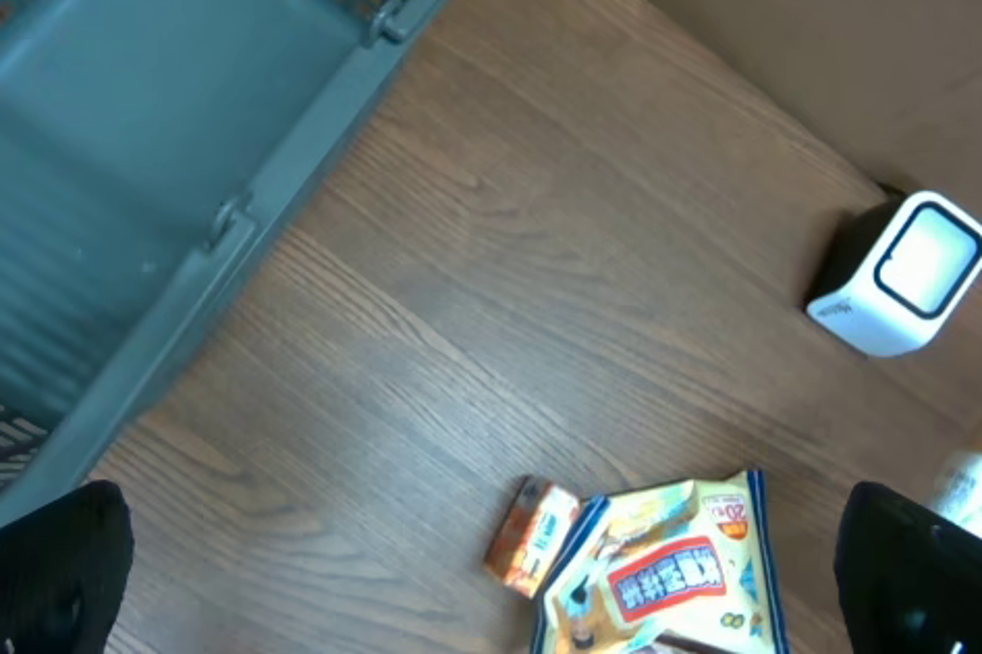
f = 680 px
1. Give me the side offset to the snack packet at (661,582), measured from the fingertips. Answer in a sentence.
Taken left-right from the claw, the snack packet at (661,582) is located 5.3 inches to the right.
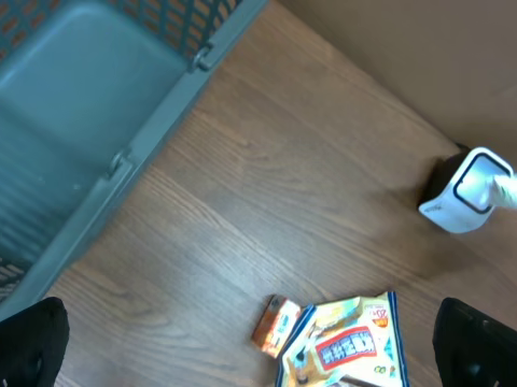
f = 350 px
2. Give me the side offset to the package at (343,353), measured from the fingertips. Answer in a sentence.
Taken left-right from the claw, the package at (343,353) is located 5.3 inches to the right.
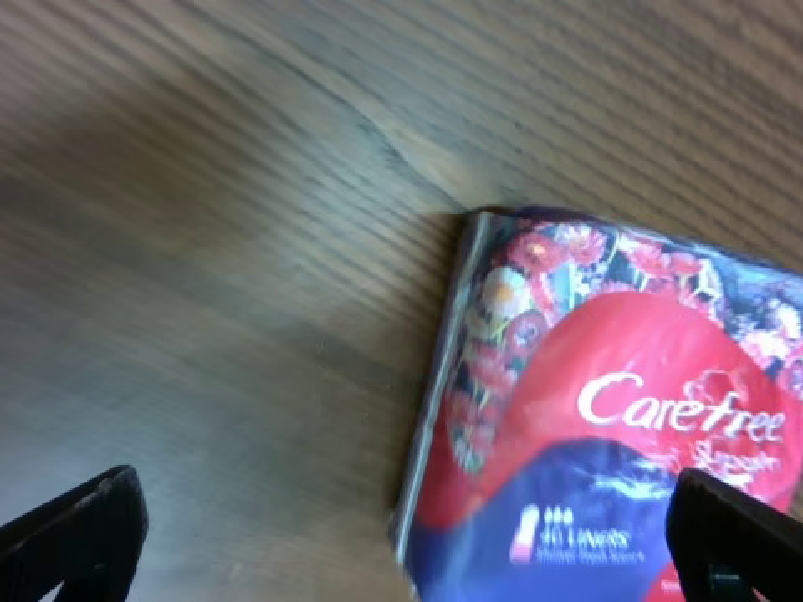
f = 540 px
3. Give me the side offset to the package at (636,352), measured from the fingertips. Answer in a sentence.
Taken left-right from the claw, the package at (636,352) is located 2.5 inches to the right.
